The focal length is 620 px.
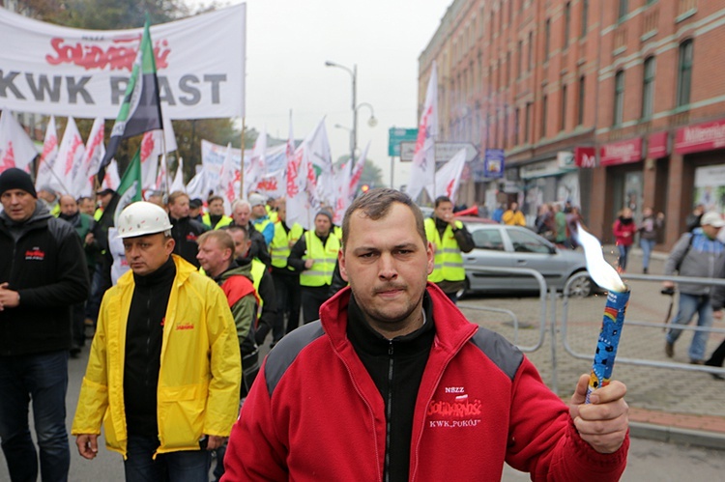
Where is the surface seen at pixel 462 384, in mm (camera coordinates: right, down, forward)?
(283, 408, 1767)

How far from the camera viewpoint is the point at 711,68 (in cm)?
1956

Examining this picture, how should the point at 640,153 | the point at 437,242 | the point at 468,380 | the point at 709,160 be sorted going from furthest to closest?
the point at 640,153 → the point at 709,160 → the point at 437,242 → the point at 468,380

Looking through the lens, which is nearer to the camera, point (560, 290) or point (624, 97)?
point (560, 290)

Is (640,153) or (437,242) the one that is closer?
(437,242)

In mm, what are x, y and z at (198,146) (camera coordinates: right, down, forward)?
(-10240, -5921, 38969)

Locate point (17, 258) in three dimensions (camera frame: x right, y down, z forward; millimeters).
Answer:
(-2088, 105, 3777)

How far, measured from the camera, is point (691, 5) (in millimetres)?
20641

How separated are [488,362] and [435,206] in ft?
19.7

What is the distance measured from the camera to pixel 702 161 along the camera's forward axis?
66.3 ft

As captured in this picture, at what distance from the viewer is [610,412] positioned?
1328 mm

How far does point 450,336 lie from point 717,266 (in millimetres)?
6511

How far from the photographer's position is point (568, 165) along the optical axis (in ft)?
95.4

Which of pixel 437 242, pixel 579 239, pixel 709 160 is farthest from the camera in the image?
pixel 709 160

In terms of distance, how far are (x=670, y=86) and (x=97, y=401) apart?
2312cm

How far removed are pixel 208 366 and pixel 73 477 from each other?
208cm

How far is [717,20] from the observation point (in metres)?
19.1

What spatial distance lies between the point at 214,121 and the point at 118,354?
129 feet

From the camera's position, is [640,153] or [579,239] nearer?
[579,239]

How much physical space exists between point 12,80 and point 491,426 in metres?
7.29

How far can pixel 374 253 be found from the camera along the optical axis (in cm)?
183

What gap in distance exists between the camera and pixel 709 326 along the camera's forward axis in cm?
729

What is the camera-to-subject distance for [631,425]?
5.48 meters
